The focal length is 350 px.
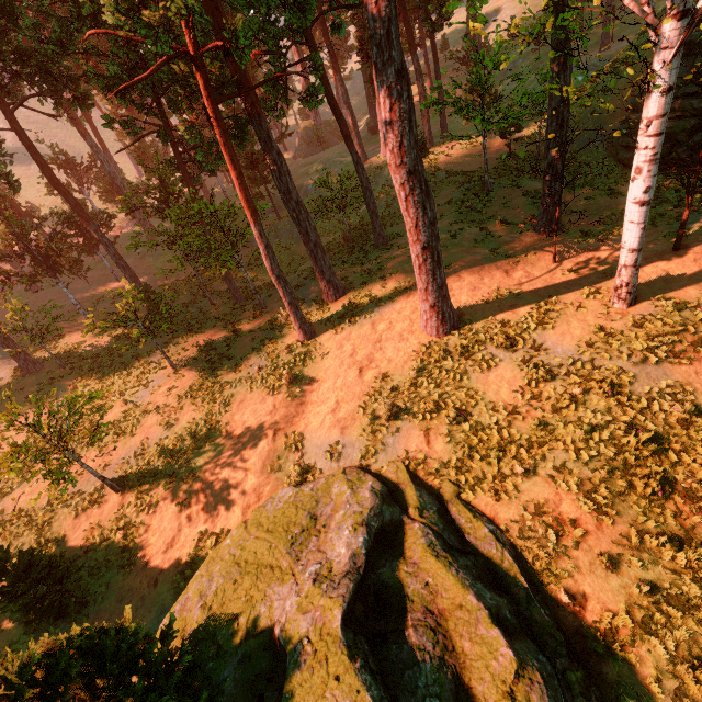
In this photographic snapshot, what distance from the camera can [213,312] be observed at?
87.5 feet

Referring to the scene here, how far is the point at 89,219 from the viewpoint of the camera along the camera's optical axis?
23.8m

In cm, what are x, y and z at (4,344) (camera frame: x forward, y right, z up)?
(2319, -2286, 40)

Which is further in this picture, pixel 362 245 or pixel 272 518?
pixel 362 245

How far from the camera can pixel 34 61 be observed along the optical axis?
70.1 ft

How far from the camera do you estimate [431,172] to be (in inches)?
1098

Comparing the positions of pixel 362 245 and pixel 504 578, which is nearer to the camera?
pixel 504 578

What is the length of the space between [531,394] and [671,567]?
520cm

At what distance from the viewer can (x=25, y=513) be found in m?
14.7

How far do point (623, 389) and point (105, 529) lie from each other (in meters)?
18.5

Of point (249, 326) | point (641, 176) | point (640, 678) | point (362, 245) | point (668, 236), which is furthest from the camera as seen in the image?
point (362, 245)

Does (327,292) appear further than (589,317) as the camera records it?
Yes

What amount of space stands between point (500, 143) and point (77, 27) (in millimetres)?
29249

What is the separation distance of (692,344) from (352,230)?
24021 millimetres

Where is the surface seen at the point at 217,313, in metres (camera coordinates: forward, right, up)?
(26.30, -9.98, 2.84)

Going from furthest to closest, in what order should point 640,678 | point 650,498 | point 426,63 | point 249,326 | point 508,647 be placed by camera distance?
point 426,63
point 249,326
point 650,498
point 640,678
point 508,647

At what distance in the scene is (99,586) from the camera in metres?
11.9

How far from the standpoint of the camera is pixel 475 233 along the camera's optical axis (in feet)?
65.0

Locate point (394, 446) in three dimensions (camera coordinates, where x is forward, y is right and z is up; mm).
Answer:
(11555, 1426, -3159)

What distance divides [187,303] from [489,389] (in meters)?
25.2

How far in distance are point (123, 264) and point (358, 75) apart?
254ft

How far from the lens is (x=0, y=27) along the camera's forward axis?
68.1 ft

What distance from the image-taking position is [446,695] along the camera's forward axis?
17.3ft
